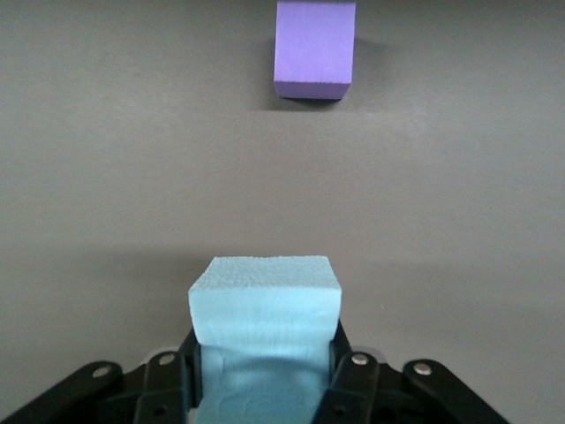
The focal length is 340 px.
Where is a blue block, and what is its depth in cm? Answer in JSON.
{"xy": [265, 310], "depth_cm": 12.6}
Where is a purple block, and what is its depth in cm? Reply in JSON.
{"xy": [314, 49], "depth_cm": 27.4}
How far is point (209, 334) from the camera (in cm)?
12.7
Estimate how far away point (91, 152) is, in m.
0.345
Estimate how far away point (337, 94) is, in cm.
31.0
